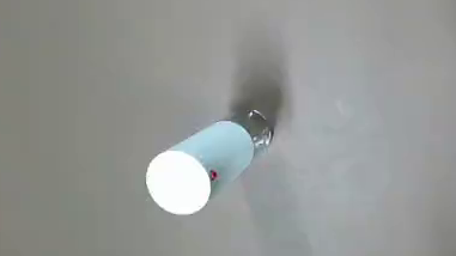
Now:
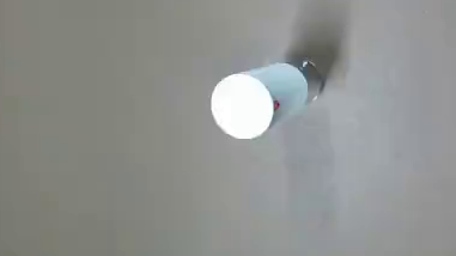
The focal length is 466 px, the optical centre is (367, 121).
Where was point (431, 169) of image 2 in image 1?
[395, 198]
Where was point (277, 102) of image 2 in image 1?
[213, 172]
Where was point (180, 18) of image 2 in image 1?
[117, 87]
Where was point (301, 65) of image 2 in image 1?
[246, 116]
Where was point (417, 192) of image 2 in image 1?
[385, 222]
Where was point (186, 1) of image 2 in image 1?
[119, 70]
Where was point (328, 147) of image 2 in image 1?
[289, 192]
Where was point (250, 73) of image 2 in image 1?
[185, 144]
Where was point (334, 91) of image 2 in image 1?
[284, 136]
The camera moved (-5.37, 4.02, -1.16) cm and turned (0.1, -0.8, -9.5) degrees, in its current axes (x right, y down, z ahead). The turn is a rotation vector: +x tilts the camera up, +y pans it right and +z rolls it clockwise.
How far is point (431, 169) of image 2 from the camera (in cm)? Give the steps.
In image 1: (395, 198)
Lens distortion: small
With the camera's turn undone = (395, 198) rotated by (-0.1, 0.8, 9.5) degrees = (388, 203)
Disparity in x = 388 - 431 = -43 px
Pixels from centre = 388 - 367 = 21 px
Depth = (focal length * move right - pixels from centre * move ahead) / disparity = (466 * (-5.37) - 21 * (-1.16)) / (-43) = (-2502.42 - (-24.36)) / (-43) = -2478.06 / (-43) = 57.6 cm
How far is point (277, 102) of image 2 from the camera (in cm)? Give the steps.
In image 1: (213, 172)
Lens distortion: small
With the camera's turn undone = (213, 172) rotated by (-0.1, 0.8, 9.5) degrees = (214, 147)
Disparity in x = 214 - 277 = -63 px
Pixels from centre = 214 - 367 = -153 px
Depth = (focal length * move right - pixels from centre * move ahead) / disparity = (466 * (-5.37) - (-153) * (-1.16)) / (-63) = (-2502.42 - 177.48) / (-63) = -2679.9 / (-63) = 42.5 cm
